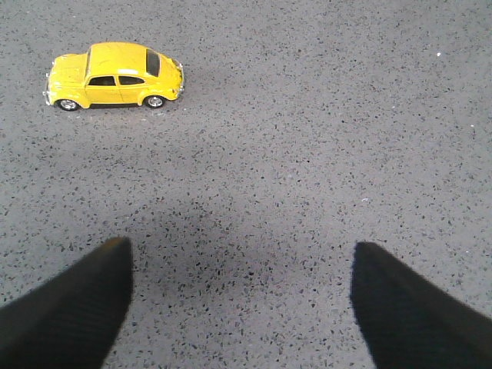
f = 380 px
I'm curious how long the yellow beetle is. 10.6 cm
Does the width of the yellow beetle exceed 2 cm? yes
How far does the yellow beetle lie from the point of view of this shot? 29.2 cm
